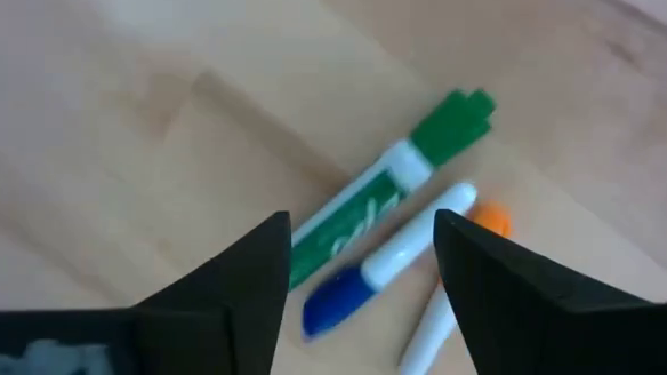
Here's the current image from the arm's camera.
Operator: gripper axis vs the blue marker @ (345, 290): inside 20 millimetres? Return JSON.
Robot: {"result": false}
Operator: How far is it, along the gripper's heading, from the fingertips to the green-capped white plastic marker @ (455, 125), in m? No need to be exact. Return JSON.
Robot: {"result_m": 0.02}
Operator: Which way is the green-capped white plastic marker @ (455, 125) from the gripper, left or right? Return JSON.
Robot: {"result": "right"}
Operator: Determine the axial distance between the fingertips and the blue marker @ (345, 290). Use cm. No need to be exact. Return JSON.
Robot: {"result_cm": 2}
